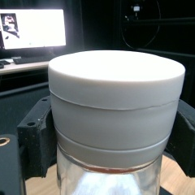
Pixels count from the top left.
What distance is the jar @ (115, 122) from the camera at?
6.1 centimeters
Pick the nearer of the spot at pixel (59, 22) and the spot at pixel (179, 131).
the spot at pixel (179, 131)
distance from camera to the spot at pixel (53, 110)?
7.4 centimeters
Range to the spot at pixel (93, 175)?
7.2 centimeters
